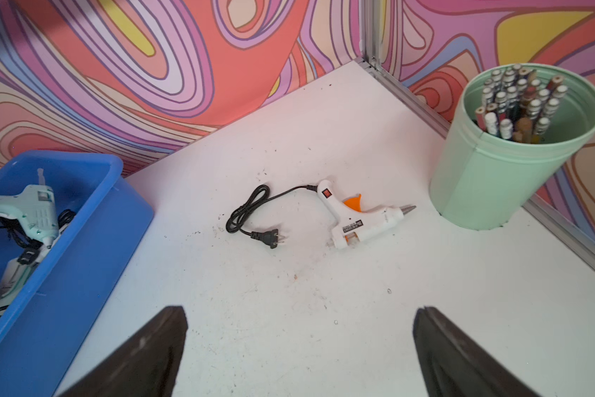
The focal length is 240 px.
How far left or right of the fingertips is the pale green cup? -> Centering the tool tip on the pale green cup calls for a sideways translation of 180 mm to the right.
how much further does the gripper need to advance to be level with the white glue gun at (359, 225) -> The gripper's remaining advance to be level with the white glue gun at (359, 225) is 221 mm.
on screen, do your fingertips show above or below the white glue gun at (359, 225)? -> In the photo, the fingertips are below the white glue gun at (359, 225).
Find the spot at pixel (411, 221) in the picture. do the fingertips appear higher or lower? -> In the picture, the fingertips appear lower than the spot at pixel (411, 221).
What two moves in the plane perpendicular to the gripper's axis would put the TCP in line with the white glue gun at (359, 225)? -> Aligning the claw with the white glue gun at (359, 225) in the tool frame takes 77 mm to the right and 112 mm down.
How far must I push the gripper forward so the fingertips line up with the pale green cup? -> Looking down the gripper's axis, the fingertips are behind the pale green cup by 151 mm.
